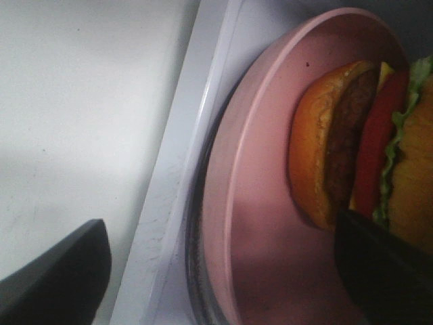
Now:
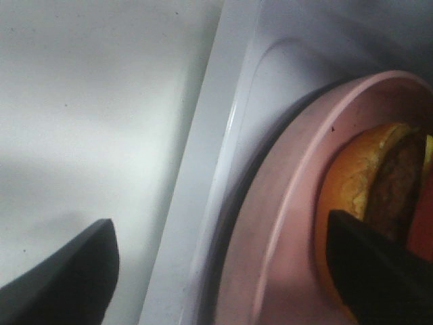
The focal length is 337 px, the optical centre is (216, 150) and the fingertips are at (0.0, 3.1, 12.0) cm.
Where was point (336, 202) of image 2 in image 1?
[306, 119]
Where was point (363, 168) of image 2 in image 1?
[329, 90]
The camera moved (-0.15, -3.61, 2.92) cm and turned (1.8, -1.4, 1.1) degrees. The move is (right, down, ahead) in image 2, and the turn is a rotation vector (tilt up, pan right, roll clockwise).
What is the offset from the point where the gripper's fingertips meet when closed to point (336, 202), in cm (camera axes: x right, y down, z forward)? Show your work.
In image 1: (306, 119)
Lens distortion: small
Without the rotation = (306, 119) rotated by (-1.8, 1.4, -1.1) degrees = (314, 128)
Parallax in y = 128 - 202 = -74 px
Pixels from centre = 128 - 150 = -22 px
Depth = (focal length × move down - pixels from centre × move ahead) / parallax = (337 × (-3.61) - (-22) × 2.92) / (-74) = (-1216.57 - (-64.24)) / (-74) = -1152.33 / (-74) = 15.6 cm
Right of the camera = (x - centre x) × depth / focal length = (336 - 216) × 15.6 / 337 = 5.6 cm
Down from the camera = (y - centre y) × depth / focal length = (202 - 150) × 15.6 / 337 = 2.4 cm
Offset = (right, down, depth) - fingertips = (5.6, 2.4, 15.6) - (0.0, 3.1, 12.0) = (5.6, -0.7, 3.6) cm
Would closing now pinch that exact spot? no
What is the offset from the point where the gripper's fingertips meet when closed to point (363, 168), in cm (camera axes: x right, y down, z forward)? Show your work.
In image 1: (329, 90)
Lens distortion: small
Without the rotation = (329, 90) rotated by (-1.8, 1.4, -1.1) degrees = (337, 98)
Parallax in y = 98 - 168 = -70 px
Pixels from centre = 98 - 150 = -52 px
Depth = (focal length × move down - pixels from centre × move ahead) / parallax = (337 × (-3.61) - (-52) × 2.92) / (-70) = (-1216.57 - (-151.84)) / (-70) = -1064.73 / (-70) = 15.2 cm
Right of the camera = (x - centre x) × depth / focal length = (363 - 216) × 15.2 / 337 = 6.6 cm
Down from the camera = (y - centre y) × depth / focal length = (168 - 150) × 15.2 / 337 = 0.8 cm
Offset = (right, down, depth) - fingertips = (6.6, 0.8, 15.2) - (0.0, 3.1, 12.0) = (6.6, -2.3, 3.2) cm
Would closing now pinch that exact spot? no
